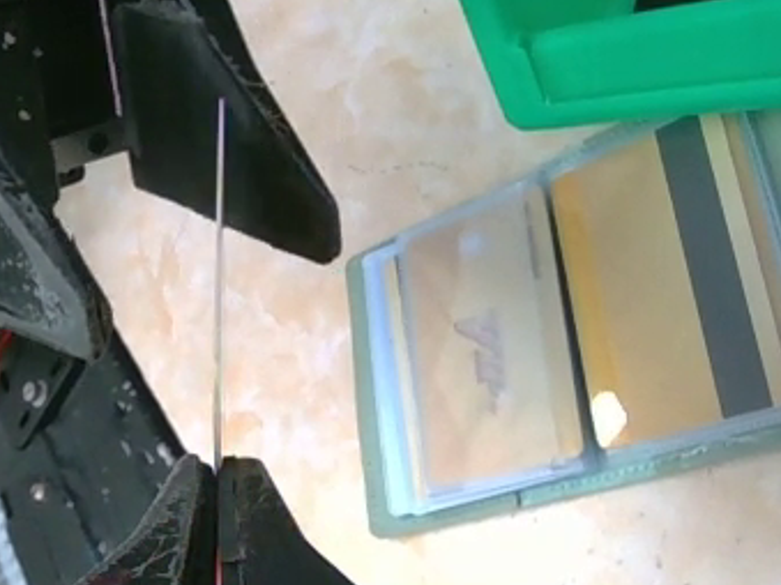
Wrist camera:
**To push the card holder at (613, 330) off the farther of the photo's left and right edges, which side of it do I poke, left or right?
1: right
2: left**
1

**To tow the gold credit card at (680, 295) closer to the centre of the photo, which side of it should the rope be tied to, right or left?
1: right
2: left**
2

